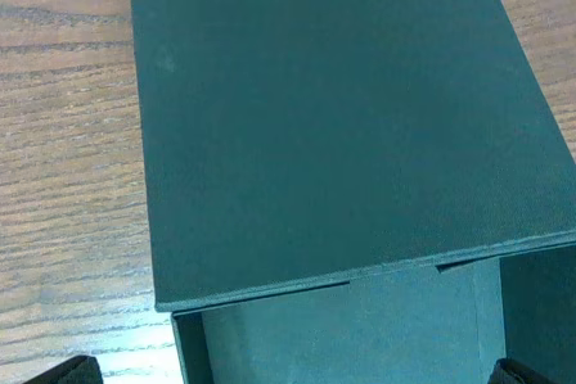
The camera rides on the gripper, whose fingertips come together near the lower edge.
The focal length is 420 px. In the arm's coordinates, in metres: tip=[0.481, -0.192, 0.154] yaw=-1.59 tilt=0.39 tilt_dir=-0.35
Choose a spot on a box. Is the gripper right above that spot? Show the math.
Box: at (372, 211)
Going straight down, the gripper lands at: (263, 297)
Offset right in the image ≈ 0.047 m
Offset up in the image ≈ 0.036 m
Image right, in the arm's axes = (cos(yaw), sin(yaw)) = (cos(-1.59), sin(-1.59)) = (-0.019, -1.000)
Image up, in the arm's axes = (-sin(yaw), cos(yaw)) = (1.000, -0.019)
Move = offset right × image right + offset up × image up = 0.047 × (-0.019, -1.000) + 0.036 × (1.000, -0.019) = (0.035, -0.048) m
Target = tip + move = (0.481, -0.192) + (0.035, -0.048) = (0.516, -0.240) m
Length of the move = √(0.035² + (-0.048)²) = 0.059 m
Lined up (within 0.02 m)? 0.059 ≥ 0.02, so no
